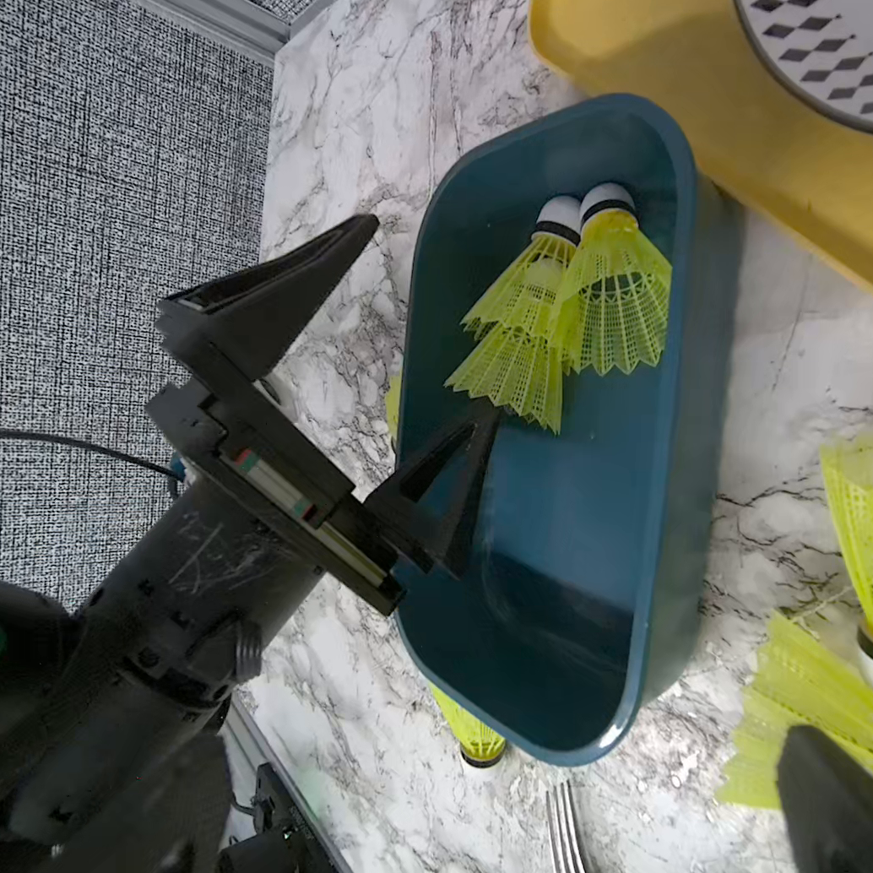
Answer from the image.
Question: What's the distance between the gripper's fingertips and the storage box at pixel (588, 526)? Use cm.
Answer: 20.5

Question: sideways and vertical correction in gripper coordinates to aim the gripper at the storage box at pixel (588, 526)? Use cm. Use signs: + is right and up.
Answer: 4.4, -7.7

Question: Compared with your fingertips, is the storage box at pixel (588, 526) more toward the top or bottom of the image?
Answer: top

